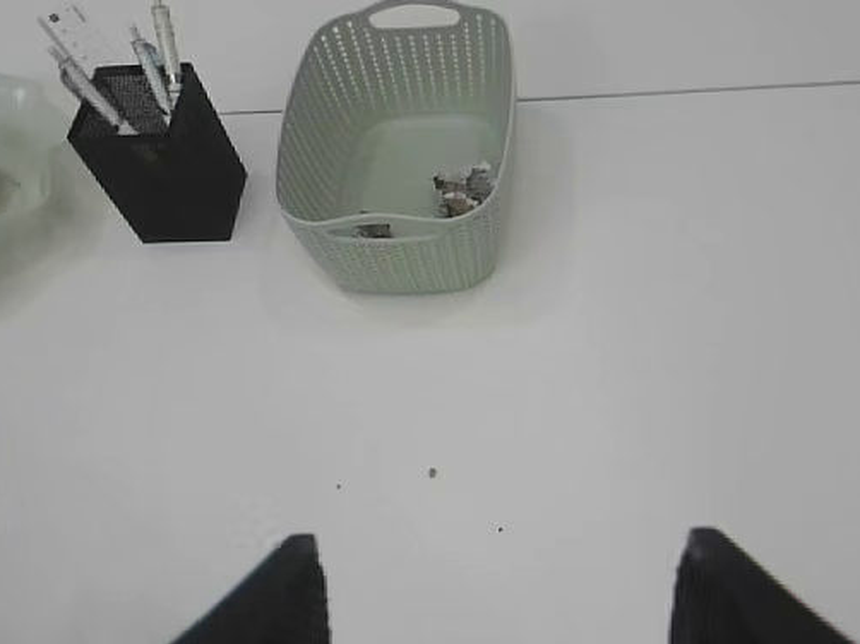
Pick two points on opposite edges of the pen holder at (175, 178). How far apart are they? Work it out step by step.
True size ~ 9.3 cm
Edge pixels: (102, 184), (220, 125)
Size in pixels = sqrt((220 - 102)**2 + (184 - 125)**2) = 132 px
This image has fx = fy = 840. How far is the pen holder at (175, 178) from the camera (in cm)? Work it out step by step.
Depth = focal length * true size / size in pixels = 840 * 9.3 / 132 = 59.2 cm
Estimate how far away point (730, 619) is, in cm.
9.3
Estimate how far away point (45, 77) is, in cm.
77.3
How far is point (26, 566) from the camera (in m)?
0.530
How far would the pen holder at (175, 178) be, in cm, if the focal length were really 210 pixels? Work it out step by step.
Depth = focal length * true size / size in pixels = 210 * 9.3 / 132 = 14.8 cm
